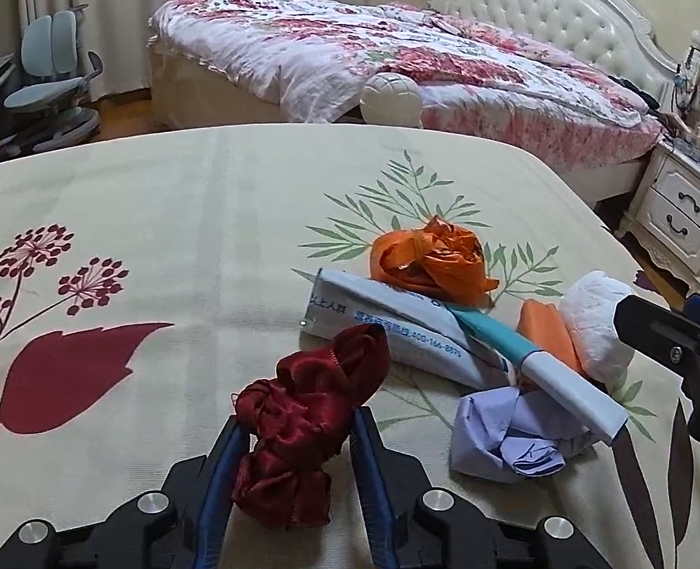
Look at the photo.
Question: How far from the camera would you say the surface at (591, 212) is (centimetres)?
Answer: 33.4 cm.

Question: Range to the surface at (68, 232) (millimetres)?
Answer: 207 mm.

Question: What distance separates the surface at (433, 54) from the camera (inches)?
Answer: 27.5 in.

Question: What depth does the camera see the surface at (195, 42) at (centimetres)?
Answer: 99.4 cm.

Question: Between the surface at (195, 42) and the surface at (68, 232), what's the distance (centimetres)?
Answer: 107.8 cm.

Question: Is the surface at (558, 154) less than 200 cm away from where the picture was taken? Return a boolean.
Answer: True

